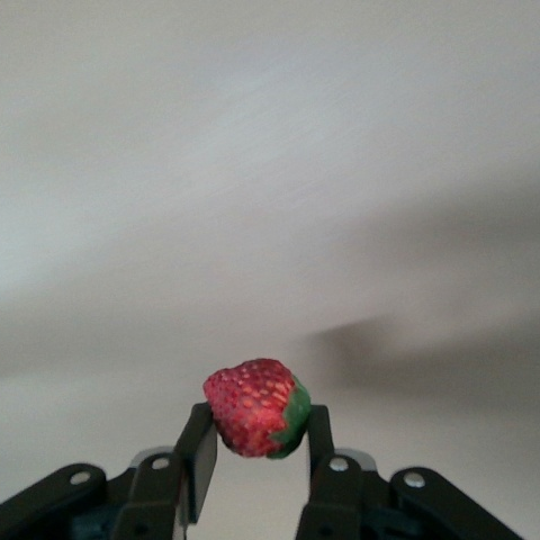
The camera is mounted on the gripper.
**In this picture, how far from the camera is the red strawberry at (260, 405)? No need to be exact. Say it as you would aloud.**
Fourteen centimetres

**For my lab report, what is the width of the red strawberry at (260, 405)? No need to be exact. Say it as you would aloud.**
Three centimetres

